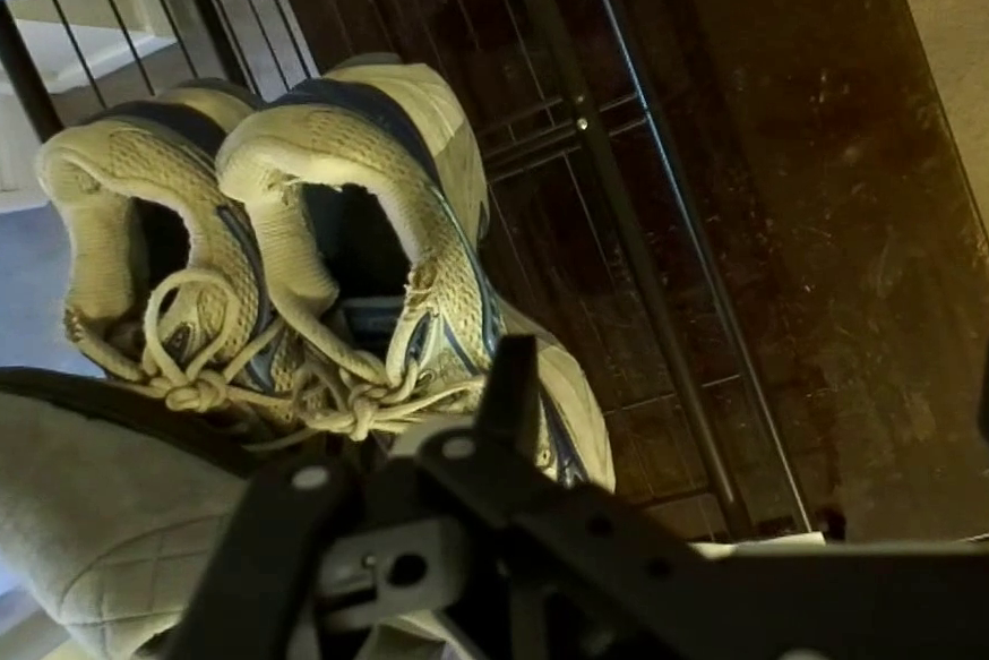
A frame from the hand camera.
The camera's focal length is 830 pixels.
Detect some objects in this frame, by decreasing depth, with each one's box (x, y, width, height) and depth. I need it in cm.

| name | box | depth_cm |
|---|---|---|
| beige sneaker | [217, 58, 397, 430] | 37.4 |
| beige sneaker | [36, 82, 264, 360] | 33.8 |

